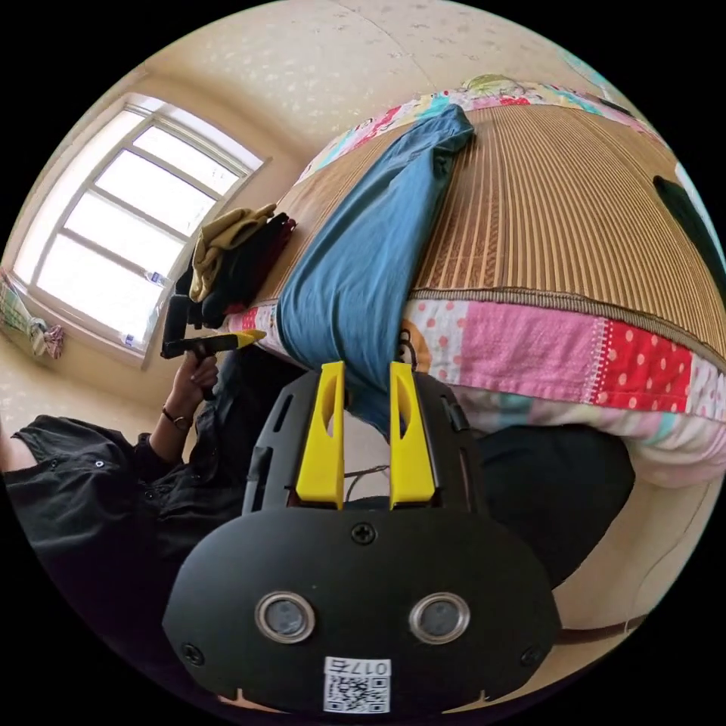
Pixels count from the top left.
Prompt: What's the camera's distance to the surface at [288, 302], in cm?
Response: 34.4

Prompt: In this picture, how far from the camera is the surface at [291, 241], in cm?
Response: 50.2

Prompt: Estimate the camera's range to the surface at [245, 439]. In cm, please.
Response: 39.4

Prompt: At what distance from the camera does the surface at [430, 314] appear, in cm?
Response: 18.4

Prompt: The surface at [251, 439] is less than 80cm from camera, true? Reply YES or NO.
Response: YES

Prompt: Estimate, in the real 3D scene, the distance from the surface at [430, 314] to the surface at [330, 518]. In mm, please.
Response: 178

